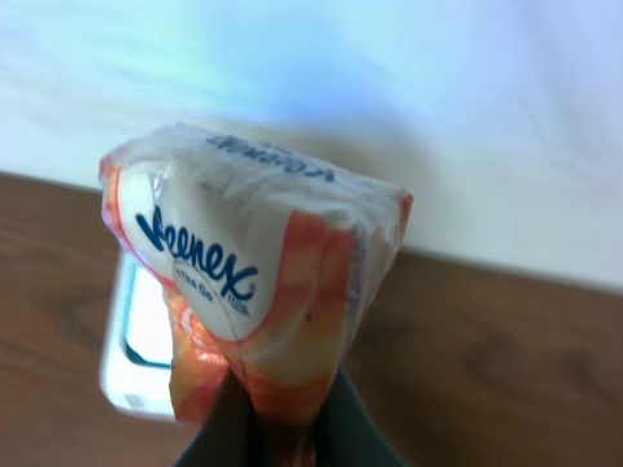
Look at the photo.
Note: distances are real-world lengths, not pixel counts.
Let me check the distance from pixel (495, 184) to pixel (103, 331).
Approx. 29.7 cm.
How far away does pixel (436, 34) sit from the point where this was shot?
Approx. 19.3 cm.
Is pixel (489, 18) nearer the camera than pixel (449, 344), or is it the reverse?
Pixel (489, 18).
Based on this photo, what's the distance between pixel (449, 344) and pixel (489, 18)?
Approx. 25.9 cm.
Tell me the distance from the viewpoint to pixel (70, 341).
Approx. 29.6 cm.
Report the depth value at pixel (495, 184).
Approx. 28.6 cm.
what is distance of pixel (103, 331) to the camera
Approx. 30.5 cm.
